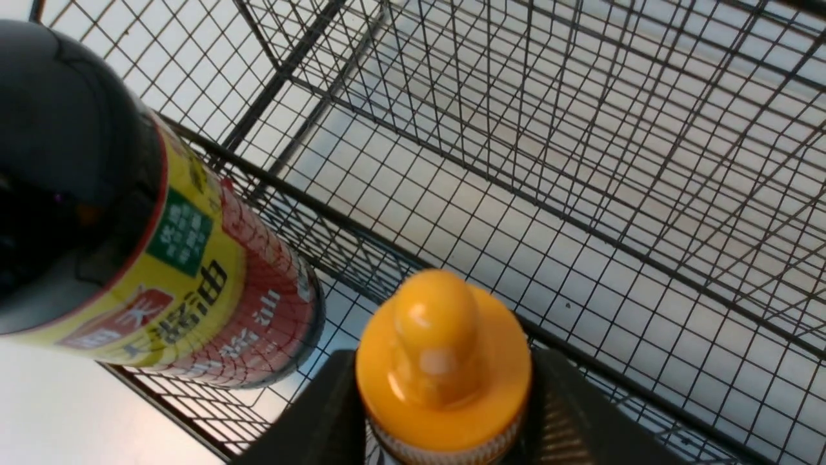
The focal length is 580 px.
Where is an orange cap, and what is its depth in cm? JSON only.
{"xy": [443, 356], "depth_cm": 8.4}
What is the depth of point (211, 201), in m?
0.148
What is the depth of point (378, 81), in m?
0.370
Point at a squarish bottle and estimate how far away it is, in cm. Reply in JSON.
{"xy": [153, 281], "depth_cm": 13.2}
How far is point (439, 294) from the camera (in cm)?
8.5
